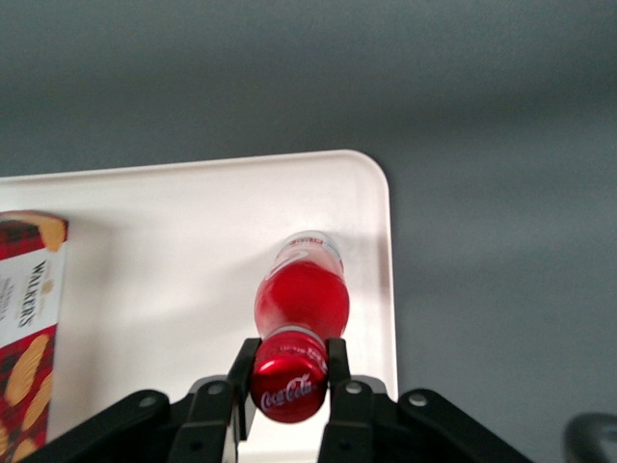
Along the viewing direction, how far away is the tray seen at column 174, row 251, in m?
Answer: ~0.306 m.
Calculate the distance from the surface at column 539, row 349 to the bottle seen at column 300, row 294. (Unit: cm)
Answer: ~24.8 cm.
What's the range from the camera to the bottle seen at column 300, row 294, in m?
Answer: ~0.176 m.
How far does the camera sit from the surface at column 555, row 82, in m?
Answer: ~0.293 m.
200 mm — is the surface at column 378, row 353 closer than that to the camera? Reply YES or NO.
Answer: NO.
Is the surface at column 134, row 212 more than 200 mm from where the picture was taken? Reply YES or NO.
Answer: YES.
